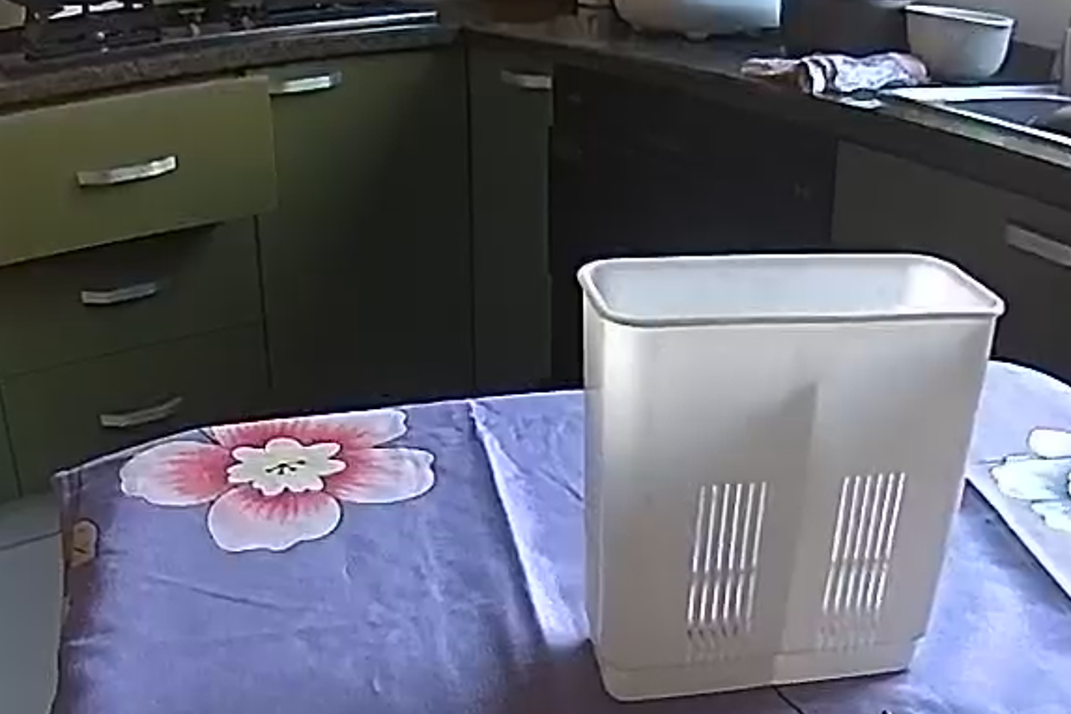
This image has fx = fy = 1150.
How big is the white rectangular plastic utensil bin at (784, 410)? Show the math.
Physical size ≈ 16.5 cm
Edges: (789, 255), (801, 681)
Apparent size = √((801 − 789)² + (681 − 255)²) = 426 px
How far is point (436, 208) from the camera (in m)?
2.001
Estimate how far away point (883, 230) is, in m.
1.193
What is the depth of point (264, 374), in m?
1.995
